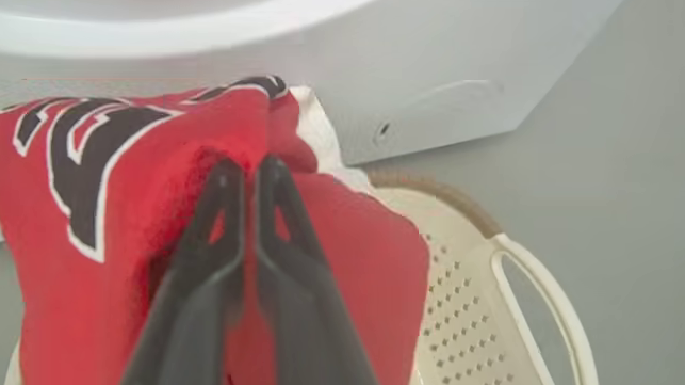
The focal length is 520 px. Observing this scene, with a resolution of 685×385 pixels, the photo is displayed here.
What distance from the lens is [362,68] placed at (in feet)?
1.195

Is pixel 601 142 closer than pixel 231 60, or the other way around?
pixel 231 60

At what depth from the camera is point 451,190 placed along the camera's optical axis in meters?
0.367

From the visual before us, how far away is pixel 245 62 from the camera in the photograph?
31.6cm

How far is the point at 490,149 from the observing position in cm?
58.7

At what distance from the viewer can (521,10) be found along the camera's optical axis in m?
0.363

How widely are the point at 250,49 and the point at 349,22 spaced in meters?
0.063

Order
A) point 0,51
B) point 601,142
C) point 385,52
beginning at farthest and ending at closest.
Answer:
1. point 601,142
2. point 385,52
3. point 0,51

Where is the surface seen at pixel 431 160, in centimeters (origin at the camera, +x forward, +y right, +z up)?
(56.7, 9.1, 3.4)

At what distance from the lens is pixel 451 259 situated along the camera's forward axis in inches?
15.51

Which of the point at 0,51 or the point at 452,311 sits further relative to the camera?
the point at 452,311

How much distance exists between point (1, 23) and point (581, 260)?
0.520 metres

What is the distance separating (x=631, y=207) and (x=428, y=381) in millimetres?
288

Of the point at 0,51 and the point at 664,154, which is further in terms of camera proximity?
the point at 664,154

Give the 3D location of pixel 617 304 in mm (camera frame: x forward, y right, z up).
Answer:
(525, 246, -100)

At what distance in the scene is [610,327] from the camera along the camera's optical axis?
0.512 metres

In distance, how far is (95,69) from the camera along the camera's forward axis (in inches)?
11.03

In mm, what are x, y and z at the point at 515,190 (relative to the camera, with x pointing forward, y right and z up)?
(567, 172, 3)

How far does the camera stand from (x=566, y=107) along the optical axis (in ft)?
2.065

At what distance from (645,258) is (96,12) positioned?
534 mm

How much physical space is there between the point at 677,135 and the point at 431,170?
0.289m

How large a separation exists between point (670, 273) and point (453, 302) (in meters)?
0.267

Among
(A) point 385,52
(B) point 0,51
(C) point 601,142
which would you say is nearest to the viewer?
(B) point 0,51
